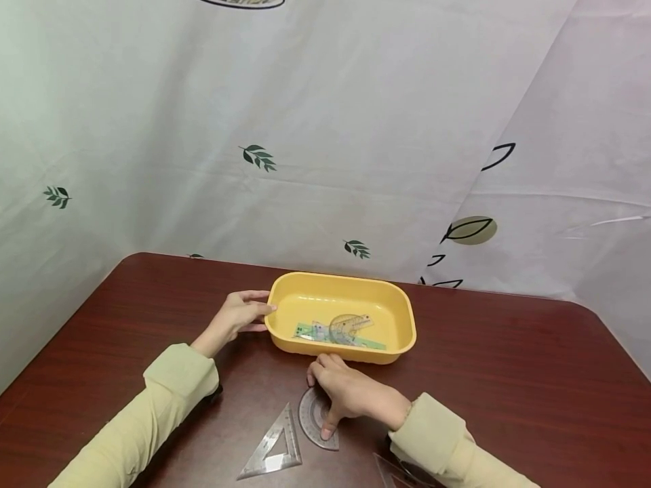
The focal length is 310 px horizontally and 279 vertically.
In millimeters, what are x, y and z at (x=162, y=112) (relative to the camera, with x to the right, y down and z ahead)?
(-247, -222, 450)

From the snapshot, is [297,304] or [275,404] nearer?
[275,404]

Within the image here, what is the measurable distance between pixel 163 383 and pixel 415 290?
1.706 ft

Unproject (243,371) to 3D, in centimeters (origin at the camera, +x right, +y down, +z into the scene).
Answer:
(-13.2, 22.7, 49.1)

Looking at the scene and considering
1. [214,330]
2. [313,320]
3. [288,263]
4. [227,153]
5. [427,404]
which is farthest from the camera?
[288,263]

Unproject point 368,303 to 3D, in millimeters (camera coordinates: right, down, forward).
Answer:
(81, 126, 606)

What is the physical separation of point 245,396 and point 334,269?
0.33 meters

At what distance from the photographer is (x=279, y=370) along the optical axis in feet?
1.63

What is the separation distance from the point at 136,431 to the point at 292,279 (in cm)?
34.3

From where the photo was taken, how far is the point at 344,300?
0.60 meters

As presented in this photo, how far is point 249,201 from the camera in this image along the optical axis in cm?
57.0

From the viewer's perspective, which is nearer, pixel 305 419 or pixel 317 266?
pixel 305 419

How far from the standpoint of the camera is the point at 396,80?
17.10 inches

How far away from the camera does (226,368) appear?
497 mm

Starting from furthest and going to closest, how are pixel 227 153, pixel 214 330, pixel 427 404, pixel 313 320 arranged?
1. pixel 313 320
2. pixel 227 153
3. pixel 214 330
4. pixel 427 404

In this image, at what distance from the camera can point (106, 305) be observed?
0.55 m

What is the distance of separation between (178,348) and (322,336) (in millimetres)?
248

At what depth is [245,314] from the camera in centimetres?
45.8

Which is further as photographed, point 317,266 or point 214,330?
point 317,266

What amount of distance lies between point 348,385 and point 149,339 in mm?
352

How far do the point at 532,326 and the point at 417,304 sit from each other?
0.21 m

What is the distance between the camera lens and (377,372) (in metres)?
0.53

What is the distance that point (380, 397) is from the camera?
0.38 m
